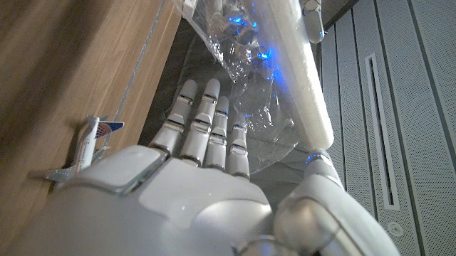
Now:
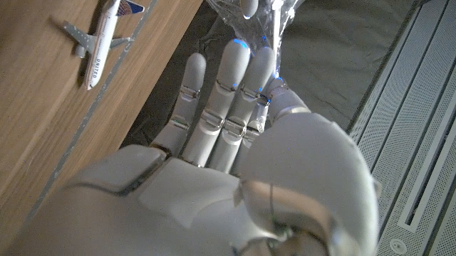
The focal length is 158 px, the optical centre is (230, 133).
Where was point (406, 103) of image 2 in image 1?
[343, 104]
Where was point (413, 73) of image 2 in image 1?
[337, 82]
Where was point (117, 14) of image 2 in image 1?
[96, 137]
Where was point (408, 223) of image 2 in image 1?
[392, 203]
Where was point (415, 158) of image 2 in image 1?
[369, 144]
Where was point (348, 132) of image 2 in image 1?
hidden
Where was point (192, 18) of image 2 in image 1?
[153, 96]
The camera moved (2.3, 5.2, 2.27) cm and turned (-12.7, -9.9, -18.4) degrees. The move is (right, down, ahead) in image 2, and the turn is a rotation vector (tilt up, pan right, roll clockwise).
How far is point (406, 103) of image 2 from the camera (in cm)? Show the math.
Same point in image 1: (343, 104)
Lens distortion: small
With the camera's turn undone = (343, 104) rotated by (12.7, 9.9, 18.4) degrees = (408, 110)
Parallax in y = 110 - 103 = 7 px, too small to triangulate
Depth by eye ~ 126.2 cm
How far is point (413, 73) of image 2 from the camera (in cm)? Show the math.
Same point in image 1: (337, 82)
Lens distortion: small
With the camera's turn undone = (337, 82) rotated by (12.7, 9.9, 18.4) degrees = (415, 81)
Parallax in y = 81 - 73 = 8 px, too small to triangulate
Depth by eye ~ 124.5 cm
